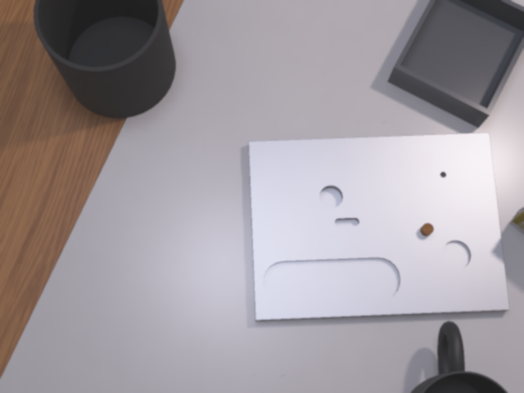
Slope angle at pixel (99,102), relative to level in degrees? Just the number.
90

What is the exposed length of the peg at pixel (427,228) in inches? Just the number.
0.3

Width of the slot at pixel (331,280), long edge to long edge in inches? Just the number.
1.3

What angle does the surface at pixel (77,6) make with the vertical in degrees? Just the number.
0

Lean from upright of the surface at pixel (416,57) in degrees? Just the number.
90

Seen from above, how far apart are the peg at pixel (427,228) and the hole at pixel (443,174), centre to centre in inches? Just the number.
1.8

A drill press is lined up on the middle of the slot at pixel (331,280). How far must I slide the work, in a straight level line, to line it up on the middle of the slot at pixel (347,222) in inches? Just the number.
1.8

